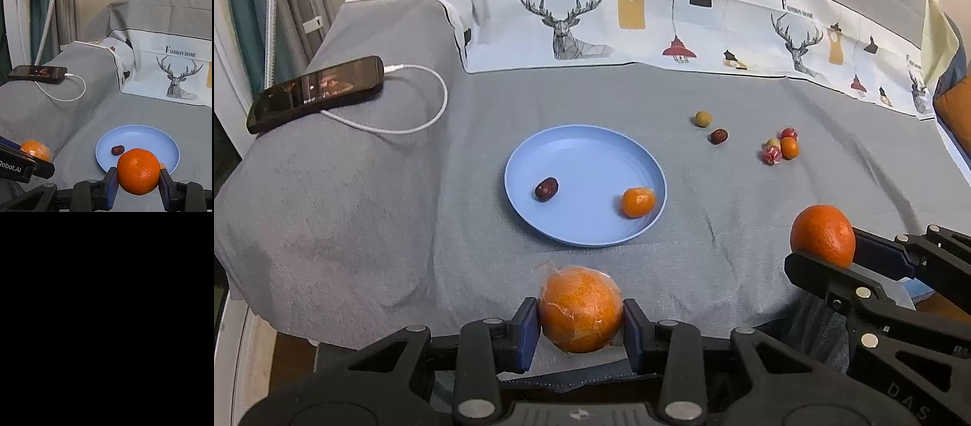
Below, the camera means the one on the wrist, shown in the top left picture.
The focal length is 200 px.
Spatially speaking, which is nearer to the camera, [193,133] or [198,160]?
[198,160]

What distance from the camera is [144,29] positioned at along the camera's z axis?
79.3cm

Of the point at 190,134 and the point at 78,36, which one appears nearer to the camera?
the point at 190,134

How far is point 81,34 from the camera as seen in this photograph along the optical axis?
123.2 centimetres

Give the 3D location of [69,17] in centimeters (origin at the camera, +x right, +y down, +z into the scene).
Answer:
(-23.0, -51.5, 107.1)

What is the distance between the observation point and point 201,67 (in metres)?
0.724

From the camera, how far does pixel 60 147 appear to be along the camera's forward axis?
0.482 meters

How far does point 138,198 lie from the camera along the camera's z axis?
0.363 m

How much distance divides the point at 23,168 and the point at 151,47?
75.5 cm

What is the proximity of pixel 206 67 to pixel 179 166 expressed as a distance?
476 mm

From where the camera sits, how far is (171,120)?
59.3 cm

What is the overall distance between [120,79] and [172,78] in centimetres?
21.2

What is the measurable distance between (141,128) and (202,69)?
1.322 feet

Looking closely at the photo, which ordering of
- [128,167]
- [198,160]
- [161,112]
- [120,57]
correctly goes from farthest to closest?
[120,57] → [161,112] → [198,160] → [128,167]

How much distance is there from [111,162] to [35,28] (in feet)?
3.019

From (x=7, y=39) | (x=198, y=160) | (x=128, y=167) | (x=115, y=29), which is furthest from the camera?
(x=7, y=39)

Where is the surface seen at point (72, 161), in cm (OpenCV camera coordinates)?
(-8.3, 13.3, 46.7)

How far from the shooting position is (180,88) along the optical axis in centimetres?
73.9

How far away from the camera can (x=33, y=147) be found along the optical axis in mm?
210

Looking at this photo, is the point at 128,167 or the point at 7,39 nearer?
the point at 128,167

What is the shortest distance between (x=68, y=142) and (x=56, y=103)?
0.358ft

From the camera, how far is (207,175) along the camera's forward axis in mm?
390

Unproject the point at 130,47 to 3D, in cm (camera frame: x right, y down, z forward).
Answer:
(9.8, -24.7, 81.4)
